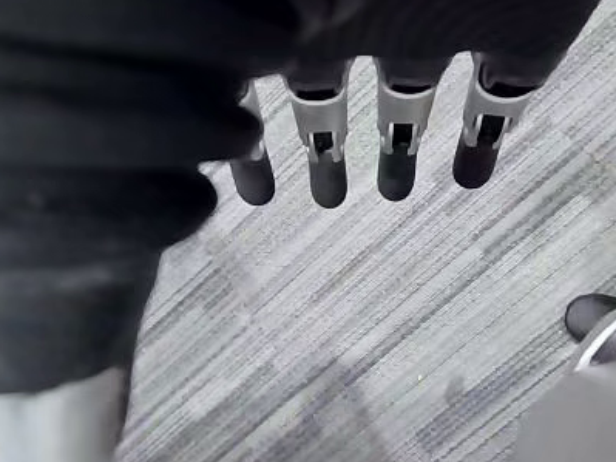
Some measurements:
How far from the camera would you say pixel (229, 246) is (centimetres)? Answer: 71.2 centimetres
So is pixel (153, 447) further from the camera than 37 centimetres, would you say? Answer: yes
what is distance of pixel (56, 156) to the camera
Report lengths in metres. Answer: 0.055 metres
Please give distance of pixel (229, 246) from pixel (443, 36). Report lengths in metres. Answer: 0.641 metres
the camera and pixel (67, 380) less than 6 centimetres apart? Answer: no
